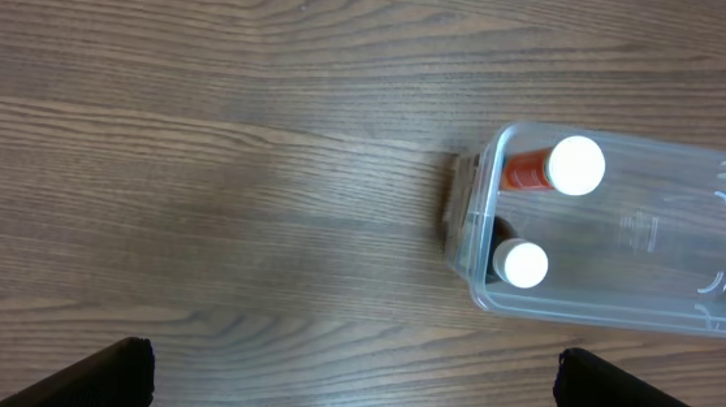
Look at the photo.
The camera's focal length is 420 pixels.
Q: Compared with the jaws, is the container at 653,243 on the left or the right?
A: right
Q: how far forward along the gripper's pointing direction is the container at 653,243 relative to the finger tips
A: It's 28 cm.
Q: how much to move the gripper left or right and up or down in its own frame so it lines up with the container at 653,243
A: Shift 29 cm to the right and 13 cm down.
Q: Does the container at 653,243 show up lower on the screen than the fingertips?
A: No.
